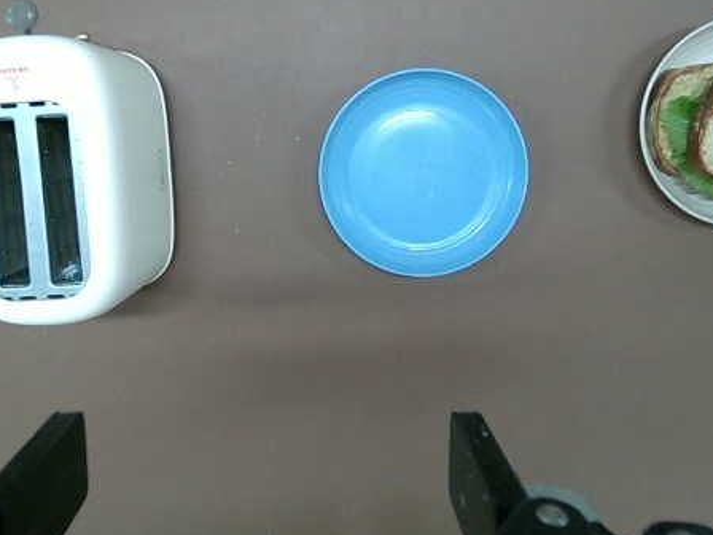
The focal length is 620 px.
The blue plate at pixel <422, 167> is roughly 0.20 metres across.
In this image, the depth of the blue plate at pixel <422, 167> is roughly 0.61 metres.
